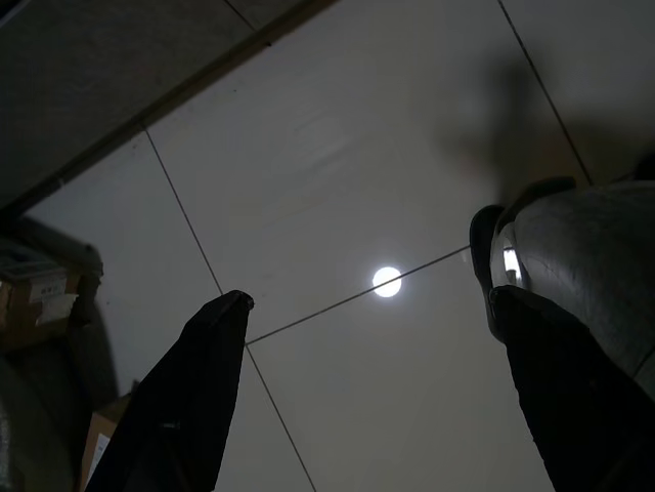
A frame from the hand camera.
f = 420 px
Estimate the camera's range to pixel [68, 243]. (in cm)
~75.2 centimetres
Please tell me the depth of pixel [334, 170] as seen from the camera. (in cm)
~62.2 centimetres
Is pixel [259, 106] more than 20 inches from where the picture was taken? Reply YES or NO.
YES
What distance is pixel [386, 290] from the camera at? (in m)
~0.629 metres
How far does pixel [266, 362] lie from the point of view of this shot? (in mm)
~681 millimetres
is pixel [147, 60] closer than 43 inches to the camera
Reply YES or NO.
YES
